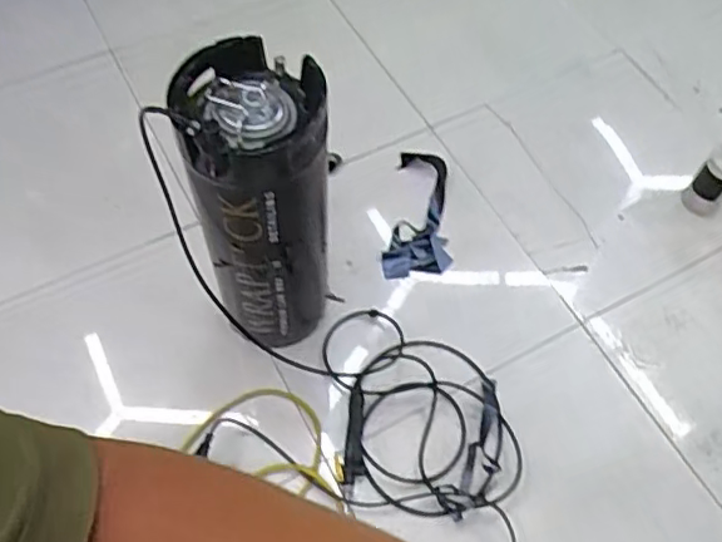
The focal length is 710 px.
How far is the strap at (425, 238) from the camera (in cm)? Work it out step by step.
Edges: (411, 152), (417, 271)
Real span ~ 27.6 cm
Span in the image = sqrt((417 - 411)**2 + (271 - 152)**2) = 119 px
Distance = focal length * real span / span in the image = 710 * 27.6 / 119 = 164.7 cm
